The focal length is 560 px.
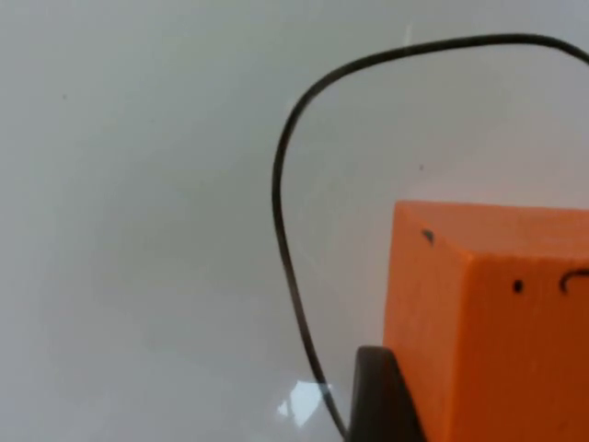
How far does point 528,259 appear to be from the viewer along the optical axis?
0.07m

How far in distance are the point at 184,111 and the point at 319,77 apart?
0.03m

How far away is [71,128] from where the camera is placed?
122 mm

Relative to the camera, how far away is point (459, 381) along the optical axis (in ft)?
0.25

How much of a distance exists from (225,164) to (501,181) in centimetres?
5.9

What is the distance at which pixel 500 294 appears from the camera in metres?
0.08

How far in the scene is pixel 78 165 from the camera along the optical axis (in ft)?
0.41

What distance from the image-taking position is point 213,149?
0.399ft

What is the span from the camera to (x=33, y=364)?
0.13m

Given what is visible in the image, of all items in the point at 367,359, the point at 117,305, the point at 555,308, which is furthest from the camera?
the point at 117,305

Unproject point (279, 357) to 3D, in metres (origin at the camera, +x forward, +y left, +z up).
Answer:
(0.130, 0.003, -0.028)

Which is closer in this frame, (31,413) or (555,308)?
(555,308)

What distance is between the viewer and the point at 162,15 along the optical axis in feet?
0.38

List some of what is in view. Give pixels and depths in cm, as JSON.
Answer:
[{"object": "orange cube", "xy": [488, 322], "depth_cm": 7.6}]

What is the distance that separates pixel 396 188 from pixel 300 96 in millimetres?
28

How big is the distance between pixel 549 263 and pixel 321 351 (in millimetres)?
65

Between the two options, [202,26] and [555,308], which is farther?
[202,26]

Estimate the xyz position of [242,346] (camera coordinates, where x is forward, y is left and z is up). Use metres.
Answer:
(0.130, 0.012, -0.025)
